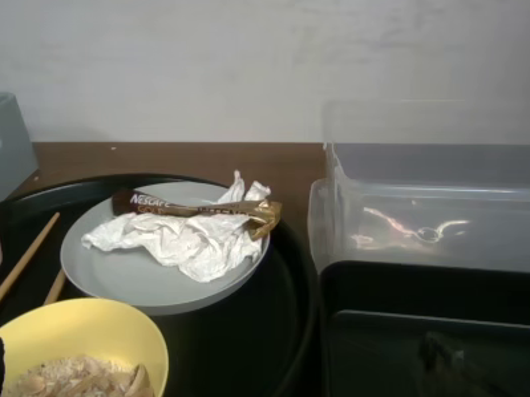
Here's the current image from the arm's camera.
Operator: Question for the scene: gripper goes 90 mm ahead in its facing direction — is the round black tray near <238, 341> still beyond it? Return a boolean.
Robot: True
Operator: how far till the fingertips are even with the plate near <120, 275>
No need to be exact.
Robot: About 24 cm.
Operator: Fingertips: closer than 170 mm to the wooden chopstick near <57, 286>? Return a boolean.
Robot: False
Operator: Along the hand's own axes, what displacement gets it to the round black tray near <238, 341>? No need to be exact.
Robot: Right by 2 cm; down by 15 cm; forward by 16 cm.
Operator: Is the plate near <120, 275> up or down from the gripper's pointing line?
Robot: Down.
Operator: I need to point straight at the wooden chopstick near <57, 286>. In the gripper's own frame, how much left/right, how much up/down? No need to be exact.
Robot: Left by 13 cm; down by 15 cm.
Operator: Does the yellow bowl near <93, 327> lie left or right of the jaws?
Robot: Left.
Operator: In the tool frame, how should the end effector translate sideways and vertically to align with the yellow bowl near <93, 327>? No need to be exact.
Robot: Left by 8 cm; down by 13 cm.
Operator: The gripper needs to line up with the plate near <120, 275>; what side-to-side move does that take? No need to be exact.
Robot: Left by 8 cm.
